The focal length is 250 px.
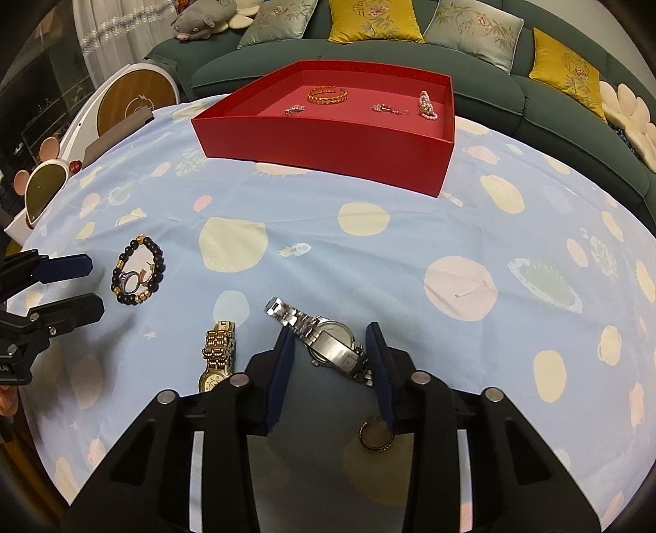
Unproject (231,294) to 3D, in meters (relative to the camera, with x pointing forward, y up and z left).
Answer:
(0.141, -0.017, 0.057)

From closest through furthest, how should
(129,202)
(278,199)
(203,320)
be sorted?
(203,320) < (278,199) < (129,202)

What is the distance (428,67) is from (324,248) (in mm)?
780

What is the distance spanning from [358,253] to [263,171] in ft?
0.39

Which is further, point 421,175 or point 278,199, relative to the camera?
point 278,199

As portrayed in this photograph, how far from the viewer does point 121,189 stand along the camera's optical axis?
233mm

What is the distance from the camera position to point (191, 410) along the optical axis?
2.55 inches

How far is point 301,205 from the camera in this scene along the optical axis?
0.577 feet

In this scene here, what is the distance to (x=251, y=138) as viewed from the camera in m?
0.19

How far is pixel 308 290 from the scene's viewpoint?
138mm

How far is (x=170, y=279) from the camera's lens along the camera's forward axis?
0.15 m

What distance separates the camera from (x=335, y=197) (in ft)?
0.58

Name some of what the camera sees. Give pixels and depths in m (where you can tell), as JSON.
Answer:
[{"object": "gold watch", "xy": [217, 355], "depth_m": 0.114}, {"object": "mirror", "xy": [45, 187]}, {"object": "silver watch", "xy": [324, 342], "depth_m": 0.112}, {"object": "round wooden stand", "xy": [131, 96]}, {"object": "small gold hoop", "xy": [374, 438]}]

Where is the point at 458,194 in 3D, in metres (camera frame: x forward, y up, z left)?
(0.174, 0.056, -0.102)

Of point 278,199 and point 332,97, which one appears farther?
point 332,97

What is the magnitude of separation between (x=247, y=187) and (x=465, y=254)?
17.1 centimetres

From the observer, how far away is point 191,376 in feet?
0.37

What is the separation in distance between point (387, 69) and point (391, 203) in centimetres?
26.2
